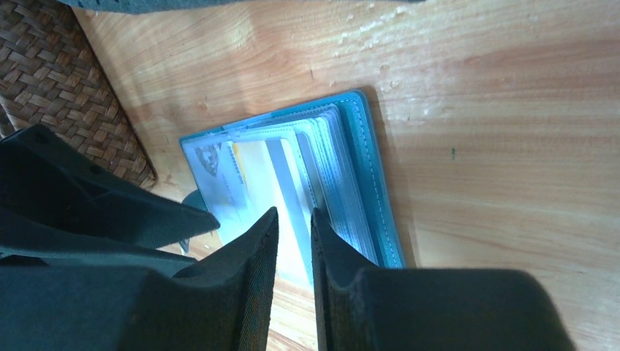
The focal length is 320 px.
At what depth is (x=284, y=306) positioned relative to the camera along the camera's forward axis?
0.784 feet

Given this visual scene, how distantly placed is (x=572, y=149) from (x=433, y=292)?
0.091 m

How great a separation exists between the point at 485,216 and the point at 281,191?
0.305 ft

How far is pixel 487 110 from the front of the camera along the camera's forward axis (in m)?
0.103

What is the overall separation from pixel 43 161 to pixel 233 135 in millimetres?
110

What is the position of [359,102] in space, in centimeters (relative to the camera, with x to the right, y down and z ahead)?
(2.1, -2.8, 12.4)

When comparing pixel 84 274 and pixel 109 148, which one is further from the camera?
pixel 109 148

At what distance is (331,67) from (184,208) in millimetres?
128

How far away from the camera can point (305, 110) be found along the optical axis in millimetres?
149

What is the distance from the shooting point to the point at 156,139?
276mm

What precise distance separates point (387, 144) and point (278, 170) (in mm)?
55

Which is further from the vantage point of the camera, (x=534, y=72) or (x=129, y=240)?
(x=129, y=240)

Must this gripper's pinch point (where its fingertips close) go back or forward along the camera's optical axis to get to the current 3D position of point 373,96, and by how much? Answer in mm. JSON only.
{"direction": "back", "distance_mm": 22}

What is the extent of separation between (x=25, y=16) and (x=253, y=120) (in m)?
0.245

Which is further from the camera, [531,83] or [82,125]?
[82,125]

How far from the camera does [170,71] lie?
21.8cm

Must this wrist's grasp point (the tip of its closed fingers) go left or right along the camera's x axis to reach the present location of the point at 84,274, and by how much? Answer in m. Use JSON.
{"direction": "left", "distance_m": 0.018}

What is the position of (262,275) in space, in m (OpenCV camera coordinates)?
(-0.014, 0.032, 0.098)

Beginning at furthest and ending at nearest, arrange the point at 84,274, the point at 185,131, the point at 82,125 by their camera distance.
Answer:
the point at 82,125 > the point at 185,131 > the point at 84,274

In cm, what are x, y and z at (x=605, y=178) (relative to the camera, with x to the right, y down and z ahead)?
(8.6, 0.1, 9.0)

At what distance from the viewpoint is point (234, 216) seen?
0.709 feet

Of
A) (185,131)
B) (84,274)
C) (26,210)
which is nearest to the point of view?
(84,274)

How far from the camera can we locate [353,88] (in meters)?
0.131

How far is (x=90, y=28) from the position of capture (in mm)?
276

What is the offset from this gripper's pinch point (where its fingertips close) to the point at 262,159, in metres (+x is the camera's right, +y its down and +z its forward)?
(-0.017, -0.027, 0.014)

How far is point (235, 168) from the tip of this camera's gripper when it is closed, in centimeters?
5.9

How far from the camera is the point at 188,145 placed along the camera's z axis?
0.218 metres
